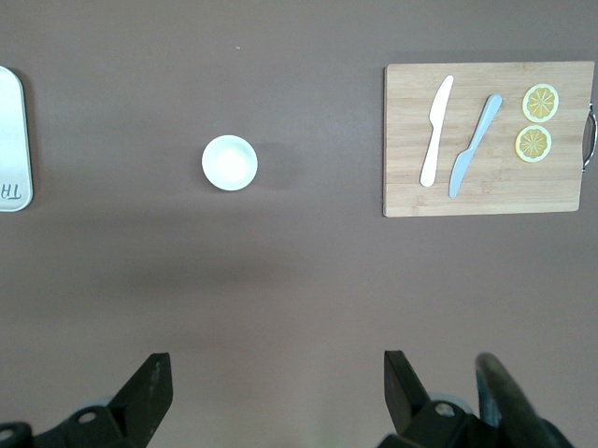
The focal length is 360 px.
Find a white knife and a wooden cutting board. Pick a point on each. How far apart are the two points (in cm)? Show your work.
White knife: pixel (439, 105), depth ≈ 56.0 cm
Wooden cutting board: pixel (501, 184), depth ≈ 58.9 cm
Offset across the image ≈ 16.5 cm
Depth offset = 58.9 - 56.0 = 2.9 cm
Total distance = √(offset across the image² + depth offset²) = √(16.5² + 2.9²) = 16.8 cm
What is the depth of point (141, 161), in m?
0.57
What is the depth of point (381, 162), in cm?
58.7
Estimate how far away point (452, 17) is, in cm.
55.4
